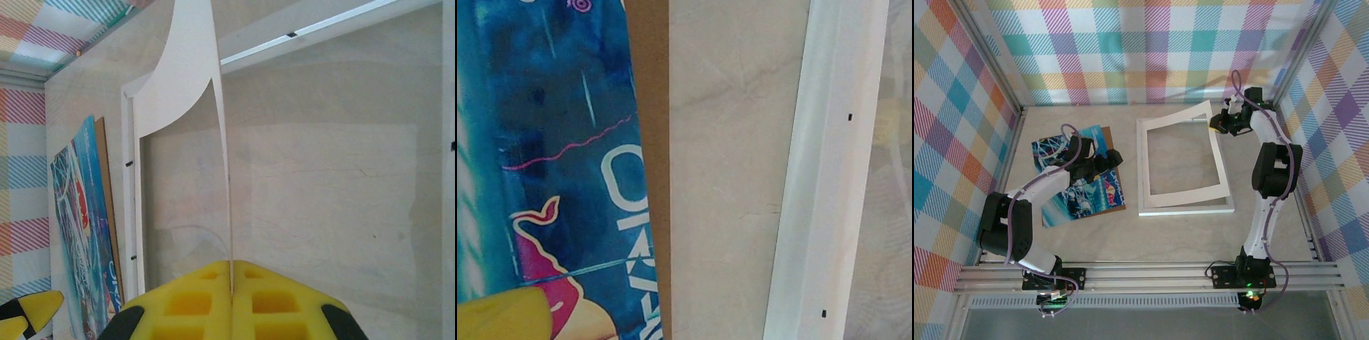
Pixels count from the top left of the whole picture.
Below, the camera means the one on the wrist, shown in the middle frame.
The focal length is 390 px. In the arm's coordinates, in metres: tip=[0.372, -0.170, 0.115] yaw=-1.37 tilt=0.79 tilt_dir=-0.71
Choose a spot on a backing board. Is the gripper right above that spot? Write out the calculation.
Backing board: pixel (647, 25)
Spot straight below the gripper: (609, 244)
Offset right in the picture: about 0.016 m
Offset up in the picture: about 0.096 m
Picture right, in the arm's axes = (cos(yaw), sin(yaw)) = (cos(-1.37), sin(-1.37)) = (0.199, -0.980)
Picture up, in the arm's axes = (-sin(yaw), cos(yaw)) = (0.980, 0.199)
Move = offset right * picture right + offset up * picture up = 0.016 * (0.199, -0.980) + 0.096 * (0.980, 0.199) = (0.097, 0.003) m
Target = tip + move = (0.372, -0.170) + (0.097, 0.003) = (0.469, -0.167) m
Length of the move = sqrt(0.097^2 + 0.003^2) = 0.097 m
Lined up (within 0.02 m)? 0.097 >= 0.02, so no
